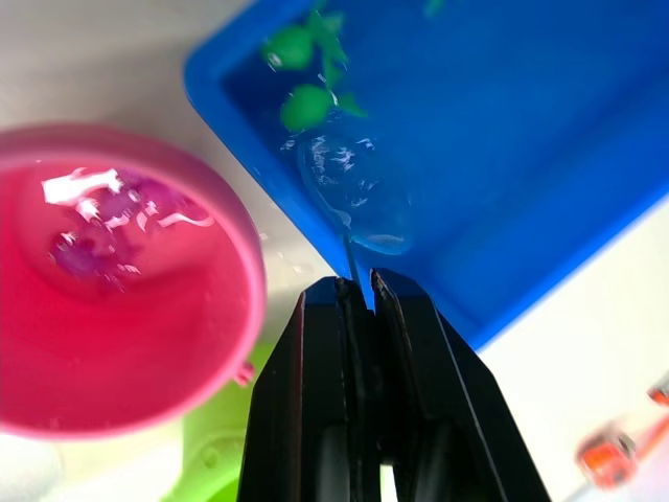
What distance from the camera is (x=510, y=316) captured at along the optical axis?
210 mm

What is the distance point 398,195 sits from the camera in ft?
0.69

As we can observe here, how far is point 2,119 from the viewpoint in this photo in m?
0.15

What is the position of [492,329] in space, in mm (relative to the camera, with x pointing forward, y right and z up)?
(210, 81, -43)

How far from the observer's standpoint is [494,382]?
0.06 m

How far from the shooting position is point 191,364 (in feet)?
0.52

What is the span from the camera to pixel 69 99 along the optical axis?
155 millimetres

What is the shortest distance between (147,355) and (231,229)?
0.261ft

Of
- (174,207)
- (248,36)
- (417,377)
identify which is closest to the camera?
(417,377)

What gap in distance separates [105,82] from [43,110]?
25 mm

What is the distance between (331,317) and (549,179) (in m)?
0.21

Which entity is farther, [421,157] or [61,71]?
[421,157]

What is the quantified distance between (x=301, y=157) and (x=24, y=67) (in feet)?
0.35

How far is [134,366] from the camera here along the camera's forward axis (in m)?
0.16

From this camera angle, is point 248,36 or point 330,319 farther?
point 248,36

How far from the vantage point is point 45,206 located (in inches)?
6.54

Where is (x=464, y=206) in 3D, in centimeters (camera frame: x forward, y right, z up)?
(22.1, 7.0, 2.2)

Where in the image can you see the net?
(355, 192)
